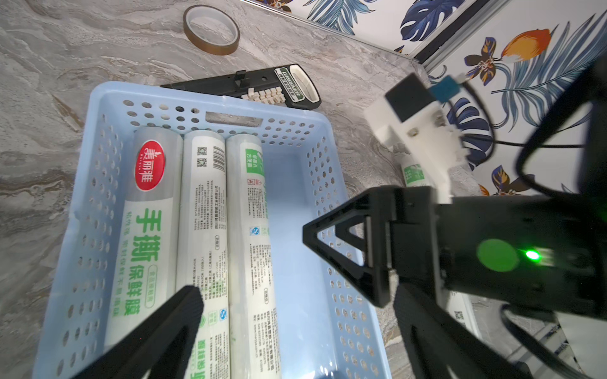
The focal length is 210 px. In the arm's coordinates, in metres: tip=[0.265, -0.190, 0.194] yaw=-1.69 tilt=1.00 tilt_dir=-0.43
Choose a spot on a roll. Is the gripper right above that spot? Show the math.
Roll: pixel (254, 325)
Spot straight below the gripper: (237, 295)
Offset right in the picture ≈ 0.018 m
Offset up in the picture ≈ -0.025 m
Picture right, in the arm's axes = (cos(yaw), sin(yaw)) = (cos(-1.69), sin(-1.69)) = (-0.119, -0.993)
Picture up, in the arm's axes = (-sin(yaw), cos(yaw)) = (0.993, -0.119)
Move = offset right * picture right + offset up * picture up = 0.018 * (-0.119, -0.993) + (-0.025) * (0.993, -0.119) = (-0.027, -0.015) m
New position = tip + move = (0.265, -0.190) + (-0.027, -0.015) = (0.238, -0.205) m
Distance to move = sqrt((-0.027)^2 + (-0.015)^2) = 0.031 m
Lined up (within 0.02 m)? 0.031 >= 0.02, so no
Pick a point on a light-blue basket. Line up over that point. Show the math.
Light-blue basket: pixel (332, 344)
Spot straight below the gripper: (237, 295)
Offset right in the picture ≈ 0.130 m
Offset up in the picture ≈ -0.054 m
Picture right, in the arm's axes = (cos(yaw), sin(yaw)) = (cos(-1.69), sin(-1.69)) = (-0.119, -0.993)
Picture up, in the arm's axes = (-sin(yaw), cos(yaw)) = (0.993, -0.119)
Move = offset right * picture right + offset up * picture up = 0.130 * (-0.119, -0.993) + (-0.054) * (0.993, -0.119) = (-0.069, -0.123) m
New position = tip + move = (0.265, -0.190) + (-0.069, -0.123) = (0.196, -0.313) m
Distance to move = sqrt((-0.069)^2 + (-0.123)^2) = 0.141 m
Lined up before moving (within 0.02 m)? 0.141 >= 0.02, so no
